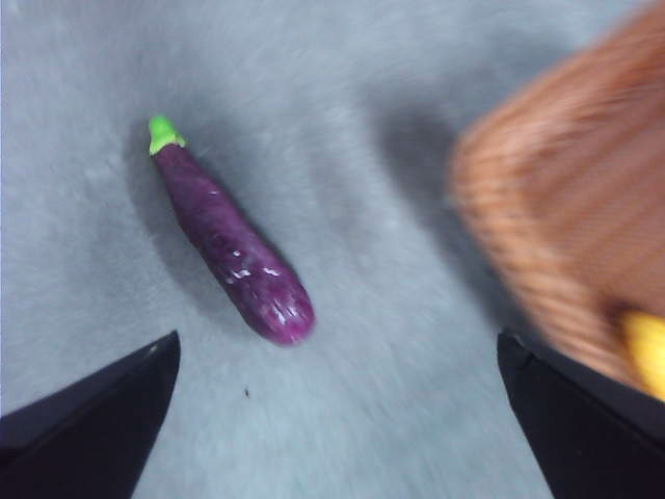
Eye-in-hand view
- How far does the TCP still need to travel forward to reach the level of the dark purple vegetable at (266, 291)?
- 0.136 meters
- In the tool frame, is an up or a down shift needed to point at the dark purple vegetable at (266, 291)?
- down
